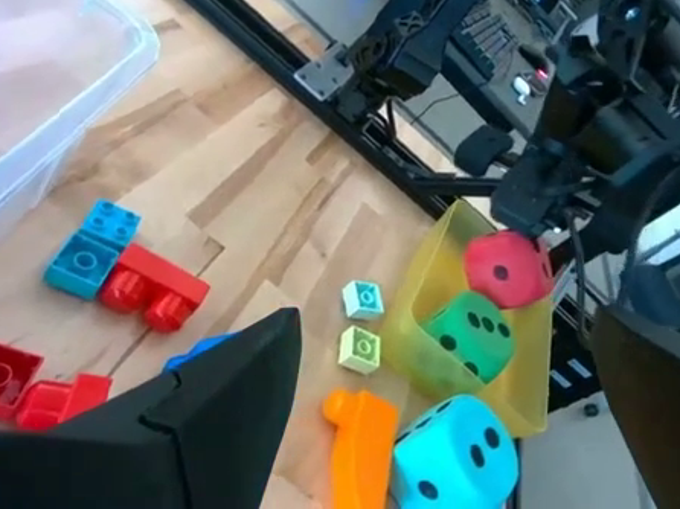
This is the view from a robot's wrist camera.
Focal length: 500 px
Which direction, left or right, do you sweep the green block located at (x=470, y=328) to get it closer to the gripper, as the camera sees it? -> left
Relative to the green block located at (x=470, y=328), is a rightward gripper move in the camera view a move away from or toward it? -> toward
